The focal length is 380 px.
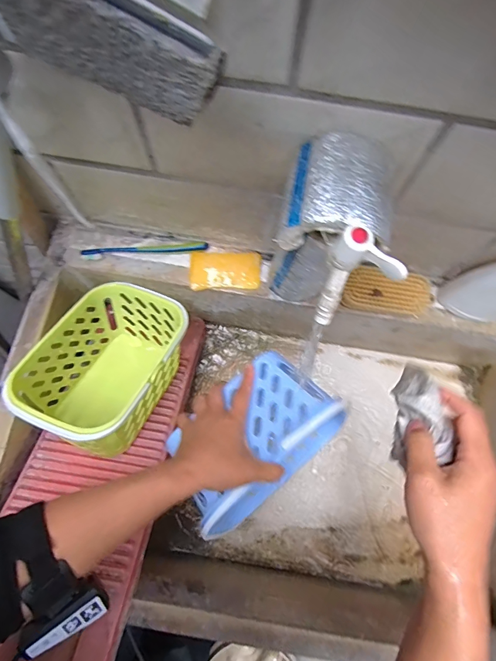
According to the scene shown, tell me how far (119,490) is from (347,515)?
0.471m

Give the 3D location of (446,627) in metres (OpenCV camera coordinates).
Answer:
(0.134, 0.200, 0.257)

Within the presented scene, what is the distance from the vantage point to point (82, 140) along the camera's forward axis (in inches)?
15.92

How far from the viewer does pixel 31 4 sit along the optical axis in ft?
0.604

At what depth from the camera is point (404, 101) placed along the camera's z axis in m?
0.290

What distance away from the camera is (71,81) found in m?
0.321

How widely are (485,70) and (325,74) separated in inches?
4.27

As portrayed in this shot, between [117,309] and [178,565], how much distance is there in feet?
1.349

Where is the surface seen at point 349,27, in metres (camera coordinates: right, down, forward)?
(0.065, -0.196, 0.246)

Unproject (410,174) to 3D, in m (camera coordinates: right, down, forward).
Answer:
(0.157, -0.151, 0.369)

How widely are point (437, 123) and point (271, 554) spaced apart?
2.141 feet

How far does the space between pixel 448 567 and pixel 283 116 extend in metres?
0.370

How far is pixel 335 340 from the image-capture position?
0.735 metres

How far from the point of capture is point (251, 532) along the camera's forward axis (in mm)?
662

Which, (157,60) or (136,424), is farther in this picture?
(136,424)

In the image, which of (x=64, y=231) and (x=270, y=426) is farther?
(x=64, y=231)

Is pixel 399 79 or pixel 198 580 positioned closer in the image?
pixel 399 79

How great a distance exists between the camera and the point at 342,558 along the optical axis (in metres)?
0.653

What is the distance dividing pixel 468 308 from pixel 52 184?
538mm

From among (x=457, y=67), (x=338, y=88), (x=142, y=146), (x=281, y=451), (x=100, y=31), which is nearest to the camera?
(x=100, y=31)

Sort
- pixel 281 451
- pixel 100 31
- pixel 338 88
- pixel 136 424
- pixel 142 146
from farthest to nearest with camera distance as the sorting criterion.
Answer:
pixel 136 424
pixel 281 451
pixel 142 146
pixel 338 88
pixel 100 31

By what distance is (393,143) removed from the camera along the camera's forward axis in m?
0.338

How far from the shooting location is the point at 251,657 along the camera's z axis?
1.127 meters
